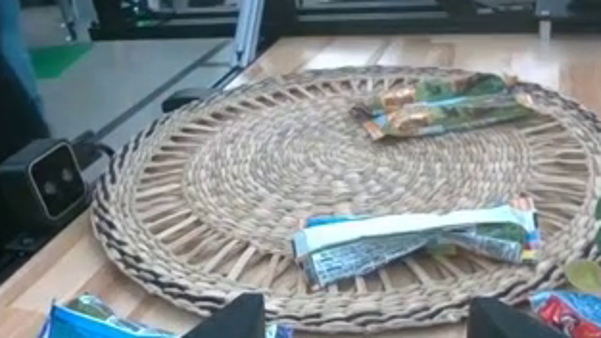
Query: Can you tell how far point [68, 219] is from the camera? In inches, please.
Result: Maybe 17.5 in.
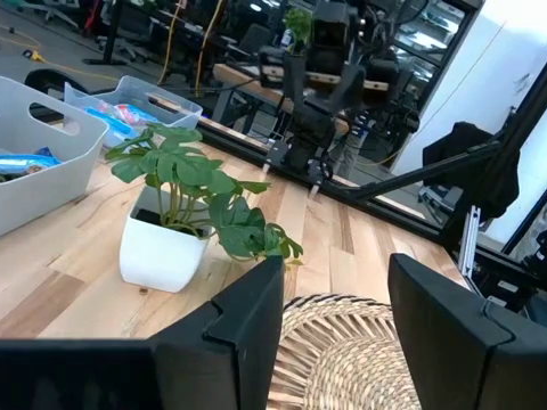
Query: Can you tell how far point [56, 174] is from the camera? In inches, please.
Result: Maybe 13.7 in.
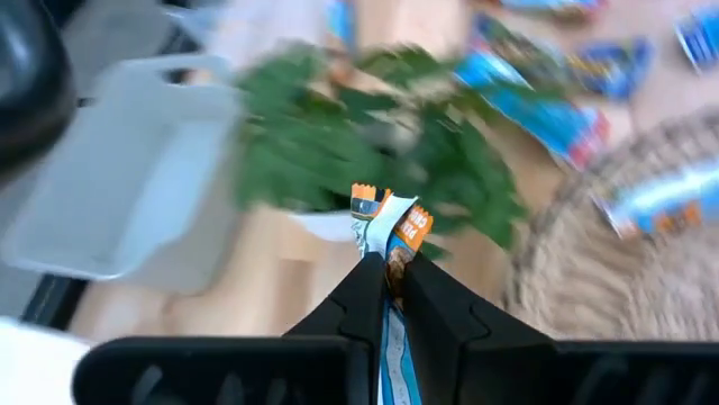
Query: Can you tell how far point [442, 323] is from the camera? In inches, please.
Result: Maybe 2.6 in.
